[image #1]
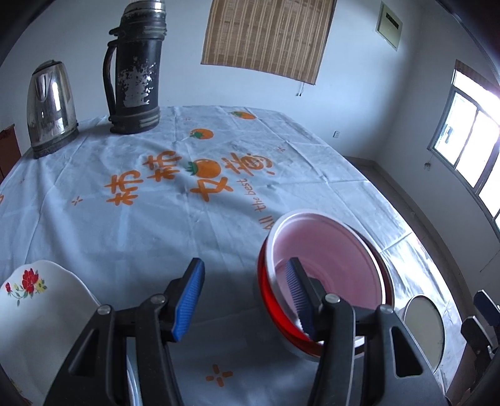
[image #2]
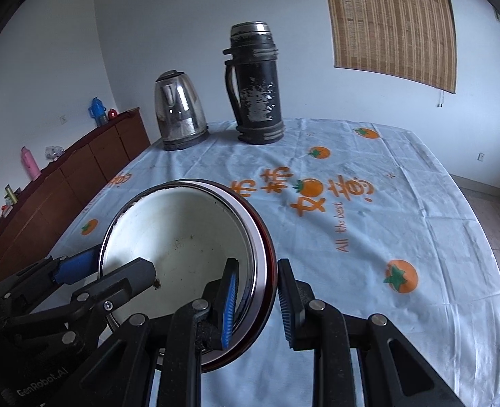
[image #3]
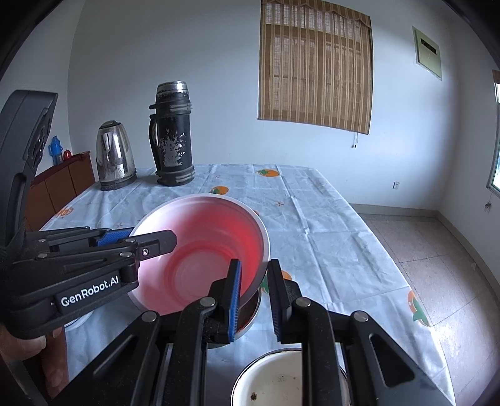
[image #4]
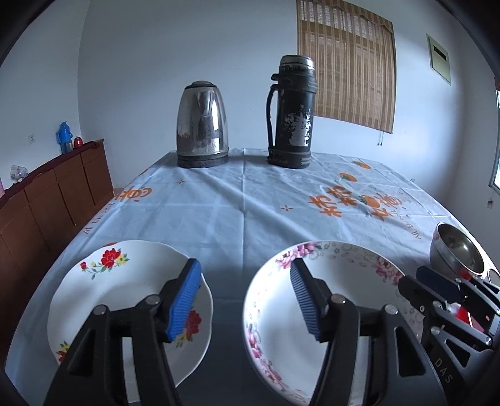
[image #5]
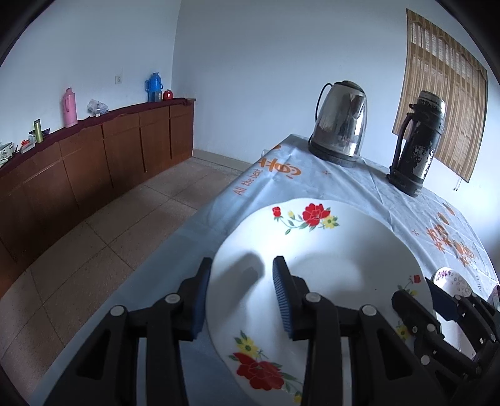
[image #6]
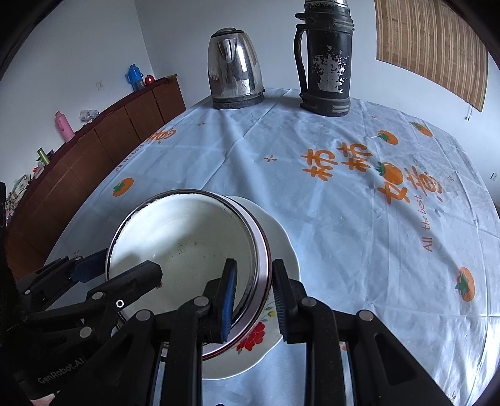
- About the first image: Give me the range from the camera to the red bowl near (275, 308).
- Approximately 9.9 cm
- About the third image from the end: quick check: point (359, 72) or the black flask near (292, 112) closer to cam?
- The black flask near (292, 112)
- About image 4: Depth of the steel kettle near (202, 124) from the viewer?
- Approximately 46.7 cm
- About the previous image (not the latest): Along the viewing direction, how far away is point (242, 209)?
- Approximately 25.5 cm
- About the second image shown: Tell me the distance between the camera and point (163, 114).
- Approximately 56.4 cm
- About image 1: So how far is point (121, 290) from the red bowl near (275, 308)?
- Approximately 13.8 cm
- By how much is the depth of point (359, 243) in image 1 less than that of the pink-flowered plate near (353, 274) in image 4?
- 3.0 cm
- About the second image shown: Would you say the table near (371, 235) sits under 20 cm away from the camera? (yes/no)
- No
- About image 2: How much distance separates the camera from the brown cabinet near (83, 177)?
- Approximately 153.3 cm
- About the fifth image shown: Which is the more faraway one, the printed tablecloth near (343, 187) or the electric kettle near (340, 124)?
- The electric kettle
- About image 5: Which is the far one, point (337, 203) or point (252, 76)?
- Point (252, 76)
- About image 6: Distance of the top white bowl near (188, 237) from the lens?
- Approximately 15.6 cm
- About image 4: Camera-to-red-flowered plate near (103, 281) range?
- Approximately 16.3 cm
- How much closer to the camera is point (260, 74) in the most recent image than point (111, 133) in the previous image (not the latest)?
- 74.8 cm
